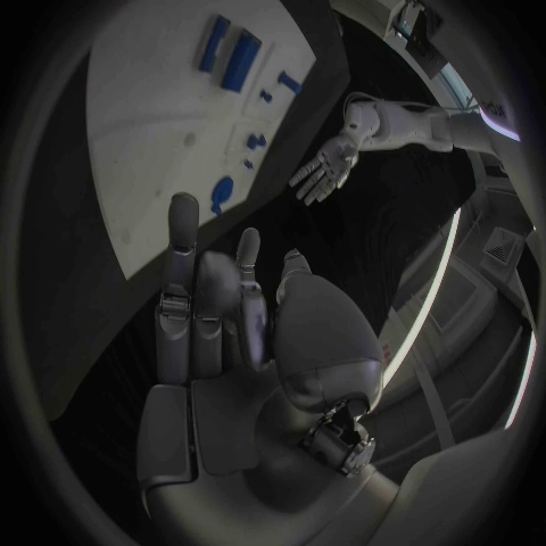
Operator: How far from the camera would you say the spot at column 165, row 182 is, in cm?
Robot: 16.4
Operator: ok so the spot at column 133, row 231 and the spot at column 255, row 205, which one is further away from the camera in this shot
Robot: spot at column 255, row 205
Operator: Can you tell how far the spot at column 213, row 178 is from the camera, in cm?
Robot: 25.1
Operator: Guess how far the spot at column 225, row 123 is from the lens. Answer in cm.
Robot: 19.0
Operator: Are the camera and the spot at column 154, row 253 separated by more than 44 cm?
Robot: No
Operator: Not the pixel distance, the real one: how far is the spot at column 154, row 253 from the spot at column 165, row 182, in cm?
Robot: 12.5
